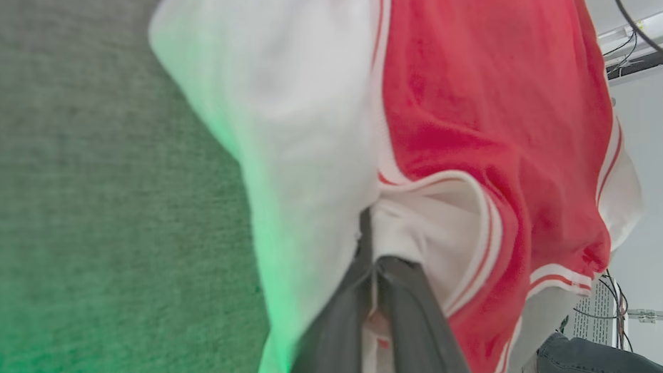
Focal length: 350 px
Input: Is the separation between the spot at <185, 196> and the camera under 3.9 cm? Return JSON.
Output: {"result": false}
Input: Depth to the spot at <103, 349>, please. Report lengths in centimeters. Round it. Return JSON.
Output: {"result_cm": 8}
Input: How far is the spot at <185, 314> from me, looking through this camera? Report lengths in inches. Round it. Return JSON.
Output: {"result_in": 3}
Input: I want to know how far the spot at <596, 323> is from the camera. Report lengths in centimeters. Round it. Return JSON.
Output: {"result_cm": 99}
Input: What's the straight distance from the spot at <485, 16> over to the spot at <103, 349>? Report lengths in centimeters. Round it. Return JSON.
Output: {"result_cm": 18}
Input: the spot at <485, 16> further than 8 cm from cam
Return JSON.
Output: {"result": true}
